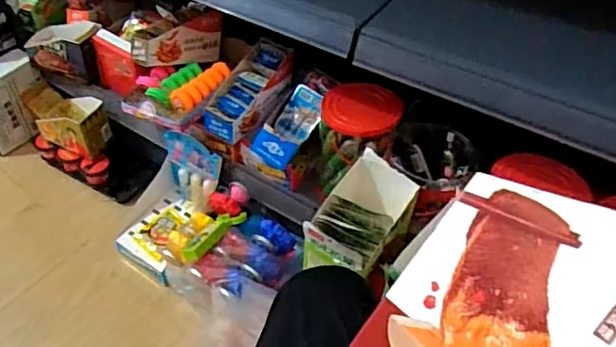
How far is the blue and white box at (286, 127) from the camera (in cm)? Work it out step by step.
Endpoints: (315, 90), (261, 162)
True size ≈ 15.9 cm
Apparent size = sqrt((315 - 261)^2 + (162 - 90)^2) = 90 px
Focal length ≈ 550 px
Depth = focal length * true size / apparent size = 550 * 15.9 / 90 = 97.2 cm
